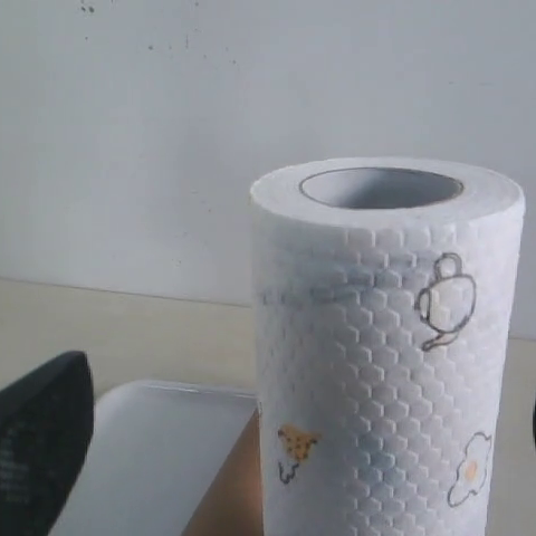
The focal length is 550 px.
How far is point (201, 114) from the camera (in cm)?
56.0
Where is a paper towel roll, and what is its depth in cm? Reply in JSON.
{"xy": [384, 270], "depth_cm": 13.8}
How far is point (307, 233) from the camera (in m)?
0.143
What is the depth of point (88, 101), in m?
0.593
